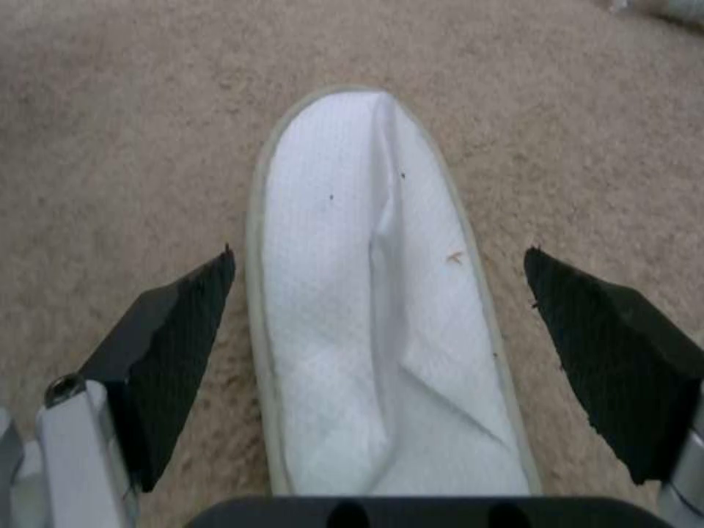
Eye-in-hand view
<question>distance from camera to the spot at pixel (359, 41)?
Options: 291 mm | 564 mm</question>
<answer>291 mm</answer>
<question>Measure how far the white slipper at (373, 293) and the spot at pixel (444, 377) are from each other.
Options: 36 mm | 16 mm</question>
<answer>36 mm</answer>
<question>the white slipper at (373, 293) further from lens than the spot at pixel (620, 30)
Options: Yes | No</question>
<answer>No</answer>
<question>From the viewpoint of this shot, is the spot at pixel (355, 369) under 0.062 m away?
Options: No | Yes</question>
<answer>No</answer>
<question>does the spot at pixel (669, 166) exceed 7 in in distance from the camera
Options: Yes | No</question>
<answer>Yes</answer>
